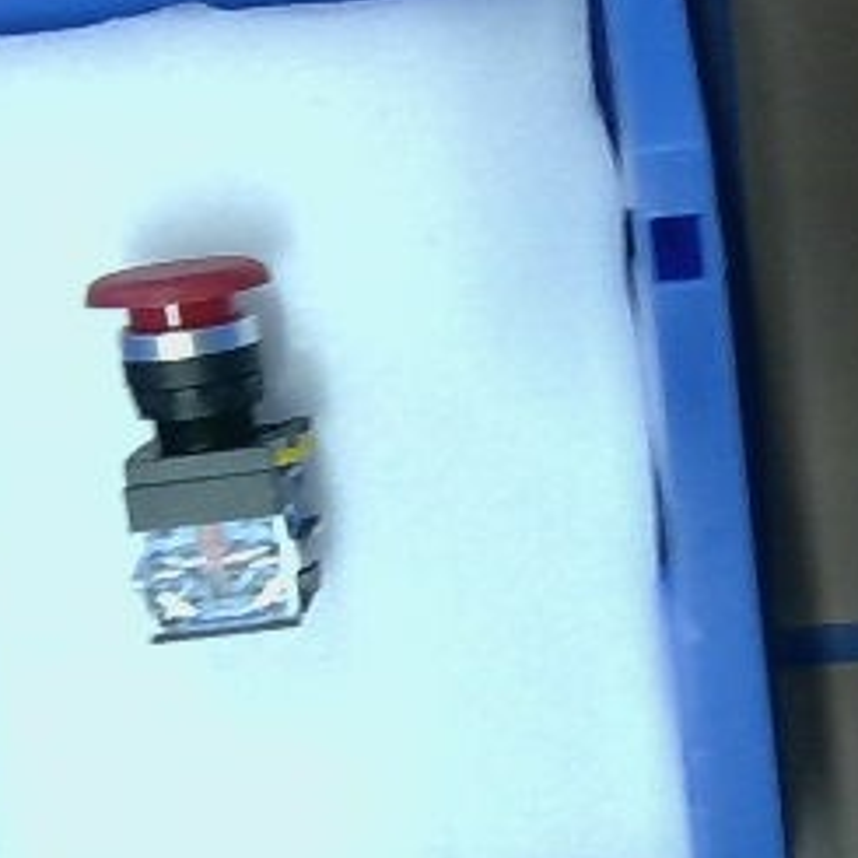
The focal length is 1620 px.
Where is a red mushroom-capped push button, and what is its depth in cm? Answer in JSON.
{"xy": [176, 295], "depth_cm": 32.5}
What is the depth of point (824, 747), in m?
0.40
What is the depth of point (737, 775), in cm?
26.0
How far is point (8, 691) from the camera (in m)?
0.37
